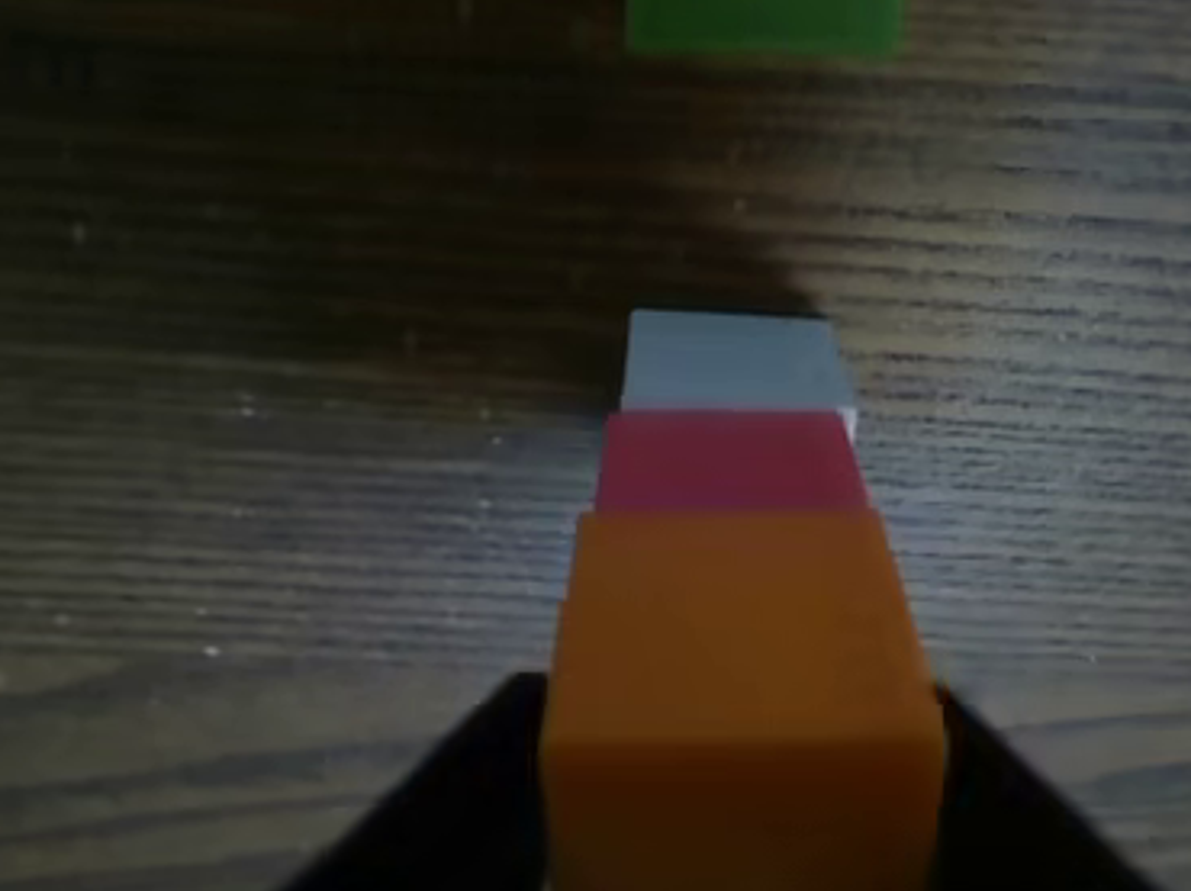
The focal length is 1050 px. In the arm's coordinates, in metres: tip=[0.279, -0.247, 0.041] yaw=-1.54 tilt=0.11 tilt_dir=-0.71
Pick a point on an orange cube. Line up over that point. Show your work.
Orange cube: at (741, 715)
Where the gripper would land: (699, 477)
Error right in the image ≈ 0.000 m
Error up in the image ≈ 0.022 m (measured in the arm's xy plane; from this camera angle, the point appears below the landing spot)
Image right, in the arm's axes = (cos(yaw), sin(yaw)) = (cos(-1.54), sin(-1.54)) = (0.031, -1.000)
Image up, in the arm's axes = (-sin(yaw), cos(yaw)) = (1.000, 0.031)
Move = error right · image right + error up · image up = 0.000 · (0.031, -1.000) + 0.022 · (1.000, 0.031) = (0.022, 0.001) m
New position = tip + move = (0.279, -0.247) + (0.022, 0.001) = (0.301, -0.246) m
Length of the move = √(0.022² + 0.001²) = 0.022 m
Lined up to begin with (within 0.02 m)? 0.022 ≥ 0.02, so no
